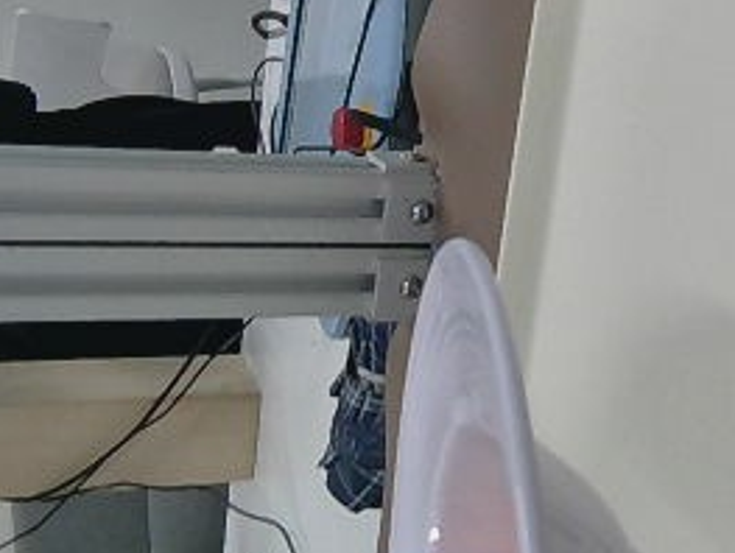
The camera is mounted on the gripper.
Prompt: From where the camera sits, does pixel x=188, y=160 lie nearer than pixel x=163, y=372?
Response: Yes.

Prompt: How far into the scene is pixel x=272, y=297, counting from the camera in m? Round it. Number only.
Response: 0.53

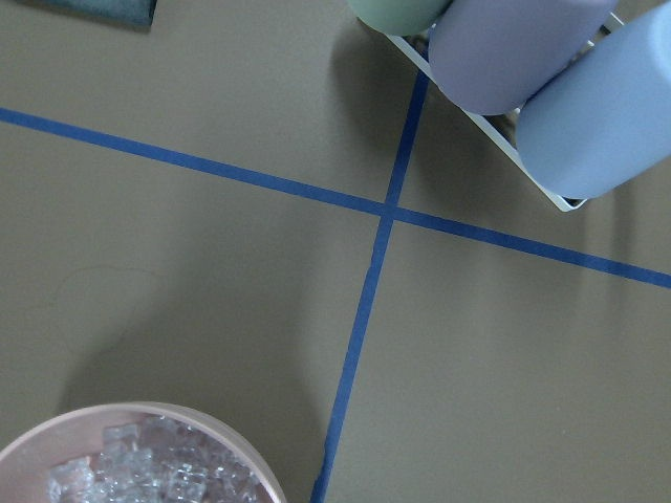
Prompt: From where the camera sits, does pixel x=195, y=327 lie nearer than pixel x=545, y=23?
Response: No.

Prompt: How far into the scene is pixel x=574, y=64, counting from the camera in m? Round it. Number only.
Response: 0.26

